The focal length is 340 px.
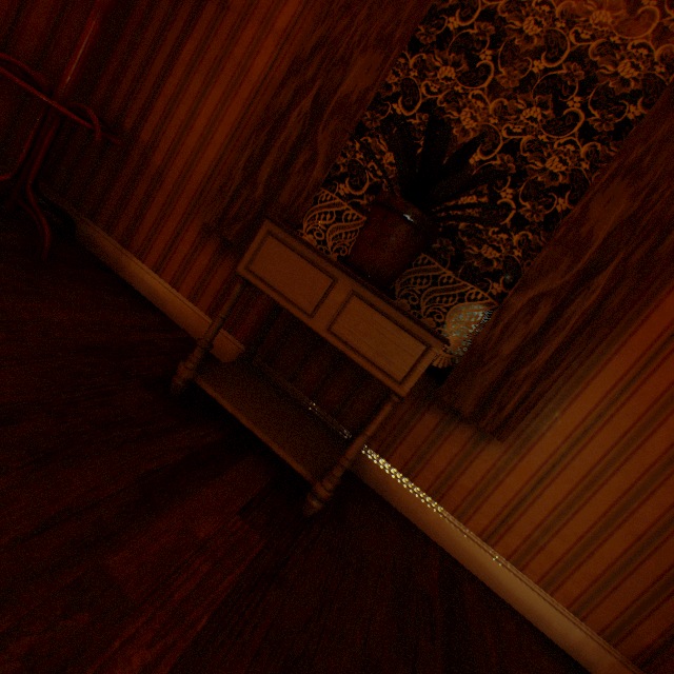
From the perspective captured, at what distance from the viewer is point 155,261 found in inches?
84.4

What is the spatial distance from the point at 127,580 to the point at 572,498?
1779mm

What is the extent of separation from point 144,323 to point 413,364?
1.51 metres

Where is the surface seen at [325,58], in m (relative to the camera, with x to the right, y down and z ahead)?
(-0.06, -1.40, 1.69)

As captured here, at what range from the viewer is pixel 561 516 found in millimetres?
1585

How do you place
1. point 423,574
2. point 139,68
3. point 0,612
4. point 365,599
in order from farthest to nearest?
1. point 139,68
2. point 423,574
3. point 365,599
4. point 0,612

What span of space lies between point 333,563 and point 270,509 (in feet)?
0.96

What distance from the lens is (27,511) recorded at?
0.78m

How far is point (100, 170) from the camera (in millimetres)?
2238

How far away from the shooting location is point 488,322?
154cm

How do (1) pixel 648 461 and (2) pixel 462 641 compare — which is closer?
(2) pixel 462 641

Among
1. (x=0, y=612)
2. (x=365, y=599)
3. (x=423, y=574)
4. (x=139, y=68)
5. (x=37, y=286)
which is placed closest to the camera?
(x=0, y=612)

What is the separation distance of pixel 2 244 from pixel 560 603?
323 centimetres

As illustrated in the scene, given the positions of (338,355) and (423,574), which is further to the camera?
(338,355)

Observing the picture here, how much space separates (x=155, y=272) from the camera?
215cm

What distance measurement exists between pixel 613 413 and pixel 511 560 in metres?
0.86

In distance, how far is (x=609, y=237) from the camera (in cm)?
140

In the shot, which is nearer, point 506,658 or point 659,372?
point 506,658

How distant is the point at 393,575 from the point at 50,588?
3.66ft

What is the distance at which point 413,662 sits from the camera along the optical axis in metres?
1.04

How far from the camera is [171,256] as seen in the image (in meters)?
2.11

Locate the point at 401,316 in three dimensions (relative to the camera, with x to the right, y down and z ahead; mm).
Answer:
(218, -69, 1136)

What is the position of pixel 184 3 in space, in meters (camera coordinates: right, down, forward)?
(-0.92, -2.01, 2.04)
